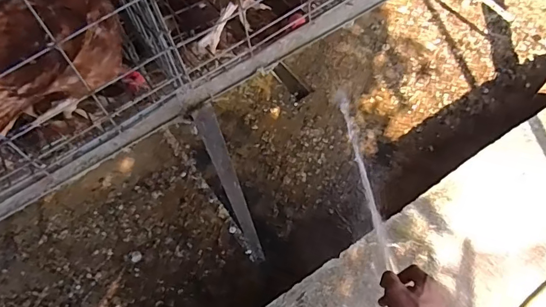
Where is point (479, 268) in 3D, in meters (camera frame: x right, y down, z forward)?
(0.662, 0.368, 1.364)

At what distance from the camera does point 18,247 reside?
1.97 m

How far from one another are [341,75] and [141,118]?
1.98 metres

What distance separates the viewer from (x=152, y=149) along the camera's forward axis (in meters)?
2.23

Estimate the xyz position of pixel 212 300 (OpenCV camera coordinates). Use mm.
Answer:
(-253, 614, 1769)

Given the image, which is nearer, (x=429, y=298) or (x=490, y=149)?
(x=429, y=298)

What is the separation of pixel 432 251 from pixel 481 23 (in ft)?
5.65

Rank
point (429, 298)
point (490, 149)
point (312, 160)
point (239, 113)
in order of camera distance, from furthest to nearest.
point (239, 113) > point (312, 160) > point (490, 149) > point (429, 298)

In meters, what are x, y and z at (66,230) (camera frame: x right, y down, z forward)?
(-0.980, 0.366, 2.018)

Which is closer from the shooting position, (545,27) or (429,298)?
(429,298)

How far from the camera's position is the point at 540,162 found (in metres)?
1.50

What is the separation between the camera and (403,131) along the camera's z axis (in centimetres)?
215.0

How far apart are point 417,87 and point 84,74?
2045 millimetres

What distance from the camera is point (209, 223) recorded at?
1957mm

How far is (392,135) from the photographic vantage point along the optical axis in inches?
84.24

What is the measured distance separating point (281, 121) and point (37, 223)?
4.277 feet

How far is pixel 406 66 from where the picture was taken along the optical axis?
237.5 centimetres

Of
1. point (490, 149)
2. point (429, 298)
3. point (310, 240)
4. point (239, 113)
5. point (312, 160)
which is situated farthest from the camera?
point (239, 113)

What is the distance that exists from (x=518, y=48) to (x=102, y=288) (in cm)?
244.5

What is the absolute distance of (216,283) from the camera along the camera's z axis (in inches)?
70.86

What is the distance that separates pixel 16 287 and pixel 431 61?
2.35 metres

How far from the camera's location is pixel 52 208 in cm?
208.6
